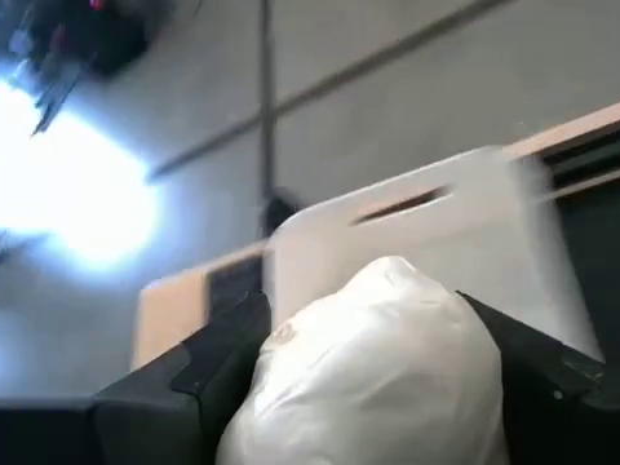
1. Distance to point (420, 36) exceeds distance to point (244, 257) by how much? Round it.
approximately 104 cm
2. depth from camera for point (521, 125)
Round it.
approximately 109 cm
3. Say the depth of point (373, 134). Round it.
approximately 136 cm
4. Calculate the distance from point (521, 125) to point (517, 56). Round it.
approximately 23 cm
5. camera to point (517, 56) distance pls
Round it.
approximately 116 cm
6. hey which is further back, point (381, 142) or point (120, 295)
point (120, 295)
